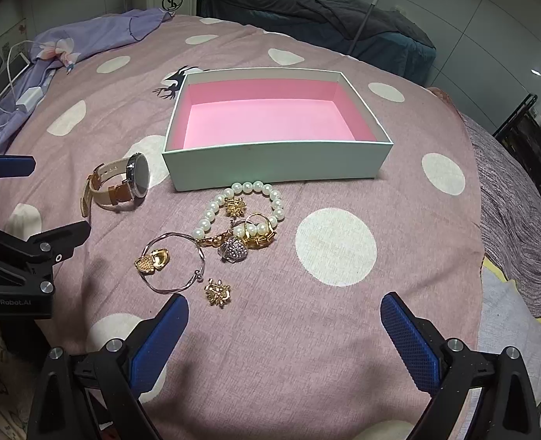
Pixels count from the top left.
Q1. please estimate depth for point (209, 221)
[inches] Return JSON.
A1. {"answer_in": 7.5}

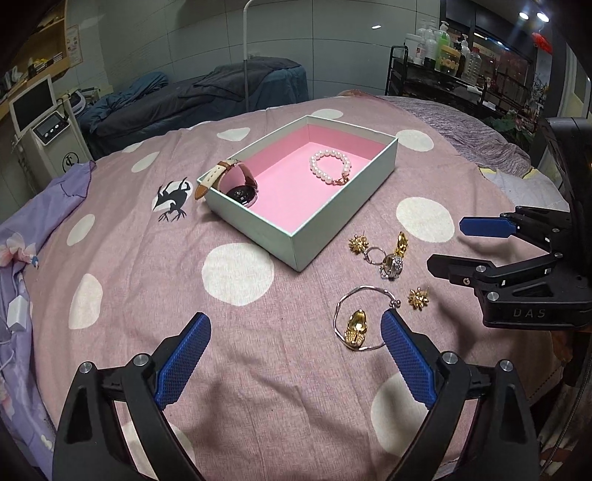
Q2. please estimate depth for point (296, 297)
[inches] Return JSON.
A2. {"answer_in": 7.2}

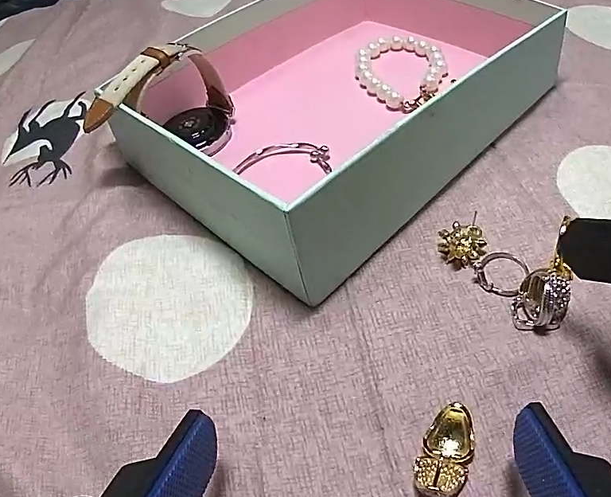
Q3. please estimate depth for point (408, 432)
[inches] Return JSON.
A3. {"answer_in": 5.3}

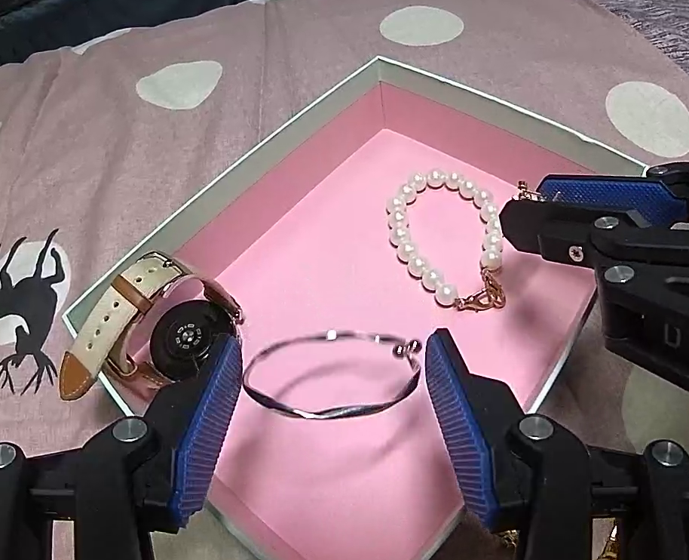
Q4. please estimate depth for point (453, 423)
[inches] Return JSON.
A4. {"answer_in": 3.8}

